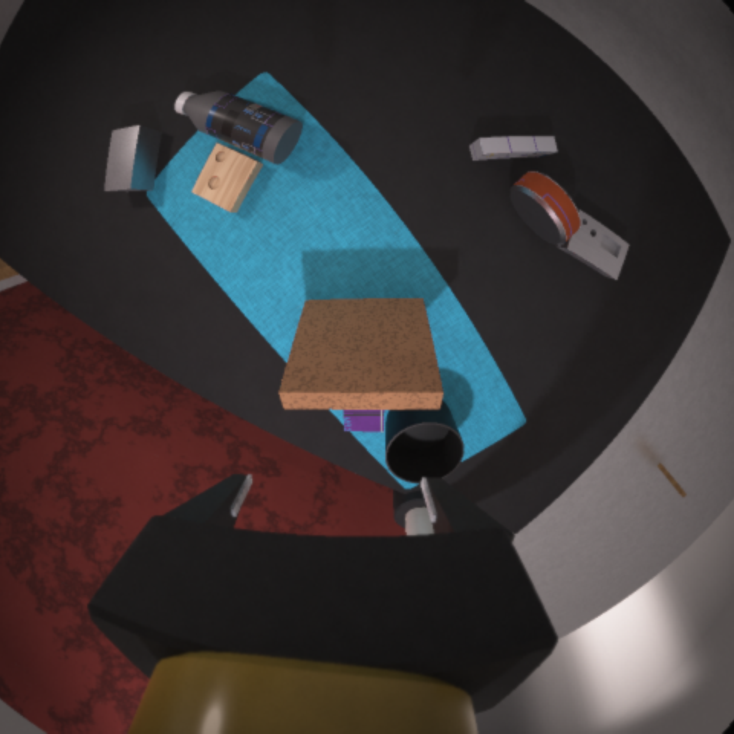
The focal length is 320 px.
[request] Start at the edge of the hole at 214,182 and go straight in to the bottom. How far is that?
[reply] 0.5 centimeters.
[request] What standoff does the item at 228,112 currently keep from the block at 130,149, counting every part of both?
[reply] 4.4 centimeters.
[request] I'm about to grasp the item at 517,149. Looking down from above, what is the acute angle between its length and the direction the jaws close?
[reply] 13°.
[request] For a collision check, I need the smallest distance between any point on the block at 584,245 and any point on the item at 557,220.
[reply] 1.1 centimeters.
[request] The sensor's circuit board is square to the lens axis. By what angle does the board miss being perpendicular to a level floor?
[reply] 65°.
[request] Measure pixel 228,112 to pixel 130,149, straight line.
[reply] 14.2 centimeters.
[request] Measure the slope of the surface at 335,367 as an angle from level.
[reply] 71°.
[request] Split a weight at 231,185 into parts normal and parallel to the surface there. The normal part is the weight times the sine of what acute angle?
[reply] 89°.
